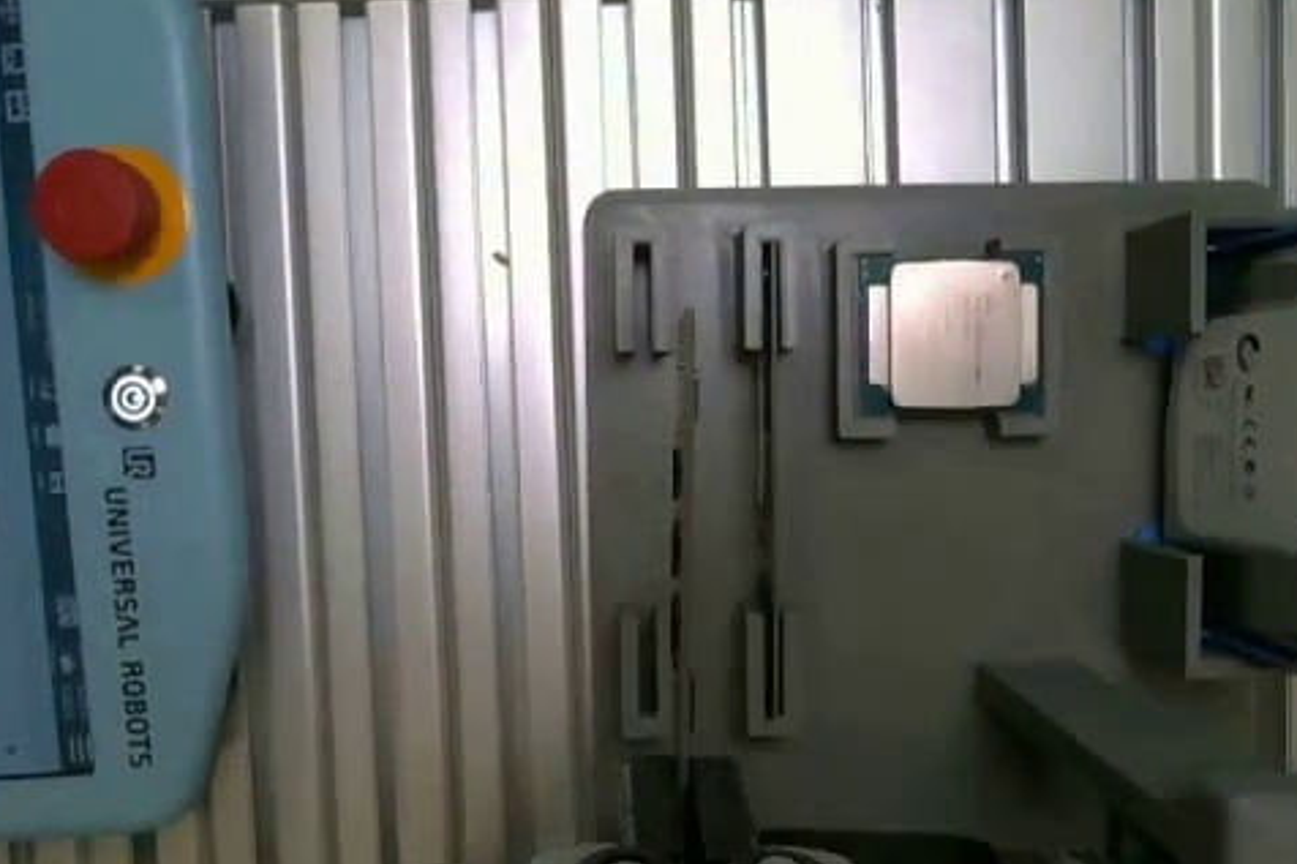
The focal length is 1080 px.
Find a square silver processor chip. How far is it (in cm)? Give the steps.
Position in the image: (957, 339)
Edge pixels: (957, 260), (957, 407)
Span in pixels = 407 − 260 = 147 px
Physical span ≈ 4.2 cm
Depth = focal length × physical span ÷ span in pixels = 1080 × 4.2 ÷ 147 = 30.9 cm
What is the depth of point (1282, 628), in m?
0.265
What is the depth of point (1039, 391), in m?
0.312
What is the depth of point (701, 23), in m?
0.326
